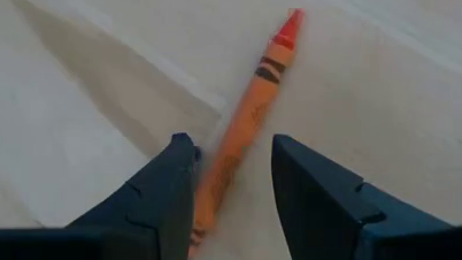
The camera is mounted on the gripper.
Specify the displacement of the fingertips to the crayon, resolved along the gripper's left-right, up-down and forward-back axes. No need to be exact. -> 1 cm to the right, 1 cm up, 2 cm forward
